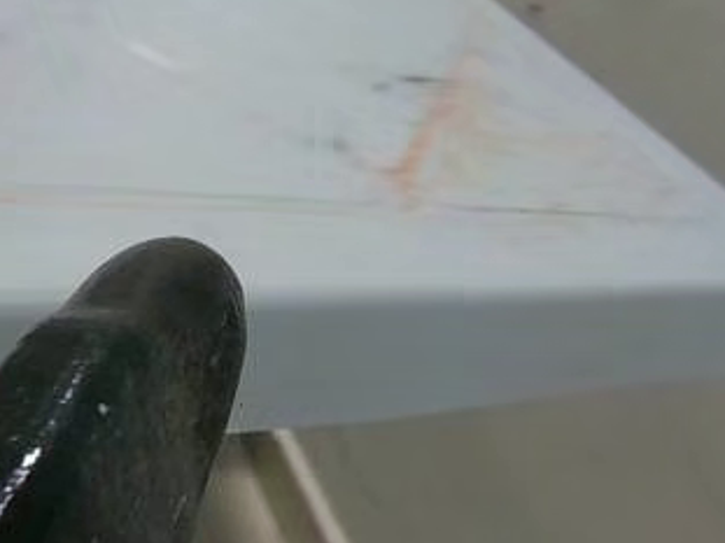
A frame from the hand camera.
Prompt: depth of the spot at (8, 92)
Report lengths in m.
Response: 0.242

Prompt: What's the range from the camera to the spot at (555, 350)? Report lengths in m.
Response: 0.264

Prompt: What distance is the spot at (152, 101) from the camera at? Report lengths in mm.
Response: 263

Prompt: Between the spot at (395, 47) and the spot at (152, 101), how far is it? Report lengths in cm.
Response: 13.1

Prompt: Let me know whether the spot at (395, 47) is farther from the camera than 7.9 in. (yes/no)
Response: yes

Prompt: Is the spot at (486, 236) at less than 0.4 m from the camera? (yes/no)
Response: yes

